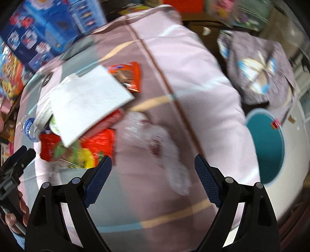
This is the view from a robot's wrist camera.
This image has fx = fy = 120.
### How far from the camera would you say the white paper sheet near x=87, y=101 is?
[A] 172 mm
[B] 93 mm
A

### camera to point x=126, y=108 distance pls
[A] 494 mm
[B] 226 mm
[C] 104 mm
B

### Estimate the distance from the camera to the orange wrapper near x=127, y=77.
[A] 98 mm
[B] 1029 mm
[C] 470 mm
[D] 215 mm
D

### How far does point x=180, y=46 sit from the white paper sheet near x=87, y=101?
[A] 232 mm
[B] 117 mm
A

